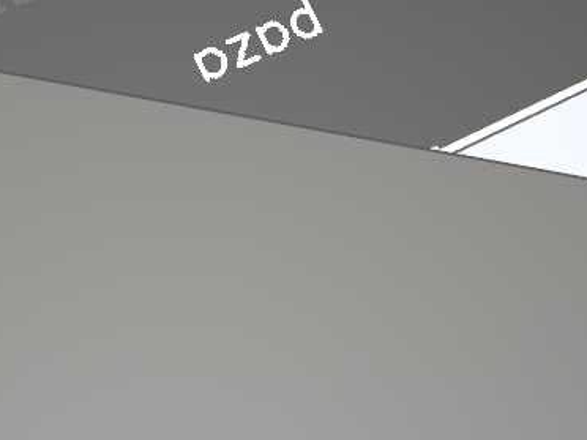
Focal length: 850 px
In terms of distance from the camera, by what margin does point (122, 84) exceed point (265, 363)? Roughly is fine.
Answer: 5 centimeters.
Is it the box at pixel (163, 333) or point (453, 78) that's closer to the camera?
Answer: The box at pixel (163, 333).
Distance between the box at pixel (163, 333) and point (265, 363) please
Roughly is fine.
Answer: 2 centimeters.
Determine whether point (485, 376) is positioned at a distance of less than 7 centimeters from the camera. Yes or no?
Answer: No.
How far back from the lens is point (3, 319)? Roughly is fine.
Answer: 15 centimeters.
does the camera sit more than 8 centimeters from point (119, 178)
Yes or no?
Answer: Yes.
the depth at point (133, 196)? Roughly is fine.
Answer: 15 centimeters.
How far is point (119, 178) to point (3, 319)? Roughly is fine.
Answer: 3 centimeters.
